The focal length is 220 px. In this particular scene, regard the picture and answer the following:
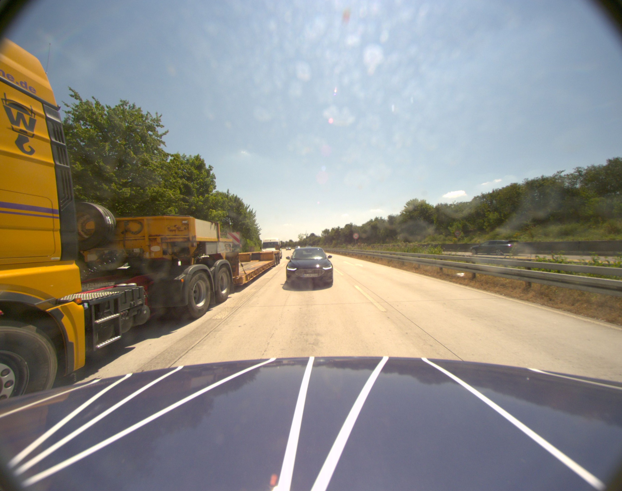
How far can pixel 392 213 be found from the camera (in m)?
52.1

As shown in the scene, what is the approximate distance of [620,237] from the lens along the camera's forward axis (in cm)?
1506

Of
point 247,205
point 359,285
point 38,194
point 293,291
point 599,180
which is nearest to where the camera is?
point 38,194

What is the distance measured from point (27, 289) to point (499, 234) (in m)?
33.3

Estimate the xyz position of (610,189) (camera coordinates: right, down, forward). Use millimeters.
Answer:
(25708, -4998, 18802)

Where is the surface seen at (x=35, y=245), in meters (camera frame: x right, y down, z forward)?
(-2.60, -0.03, 2.06)

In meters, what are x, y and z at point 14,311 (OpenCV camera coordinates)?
(-2.54, 0.54, 1.86)

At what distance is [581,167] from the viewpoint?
2026cm

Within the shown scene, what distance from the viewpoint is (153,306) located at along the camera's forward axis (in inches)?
163

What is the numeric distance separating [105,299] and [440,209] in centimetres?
4326

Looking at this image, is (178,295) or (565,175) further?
(565,175)

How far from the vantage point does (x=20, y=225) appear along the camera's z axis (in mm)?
1948

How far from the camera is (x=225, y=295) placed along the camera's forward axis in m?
6.51

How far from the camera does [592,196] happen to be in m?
18.8

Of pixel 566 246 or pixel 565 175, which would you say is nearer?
pixel 566 246

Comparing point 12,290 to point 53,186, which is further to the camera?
point 53,186

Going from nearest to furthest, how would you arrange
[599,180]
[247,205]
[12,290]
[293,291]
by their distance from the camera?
[12,290] < [293,291] < [599,180] < [247,205]

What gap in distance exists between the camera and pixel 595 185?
19.2 metres

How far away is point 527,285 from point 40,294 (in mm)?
9046

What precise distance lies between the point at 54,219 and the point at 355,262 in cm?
1847

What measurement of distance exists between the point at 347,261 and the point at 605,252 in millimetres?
17940

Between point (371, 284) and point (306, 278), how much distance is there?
273cm

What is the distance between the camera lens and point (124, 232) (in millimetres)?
4231
